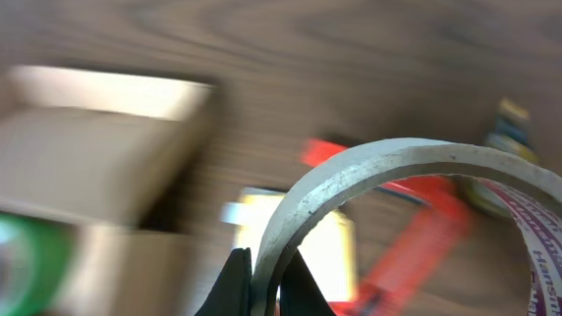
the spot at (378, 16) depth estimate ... 315 mm
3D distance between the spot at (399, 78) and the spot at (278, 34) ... 126 mm
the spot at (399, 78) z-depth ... 298 mm
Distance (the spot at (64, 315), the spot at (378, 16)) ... 406 mm
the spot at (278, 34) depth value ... 322 mm
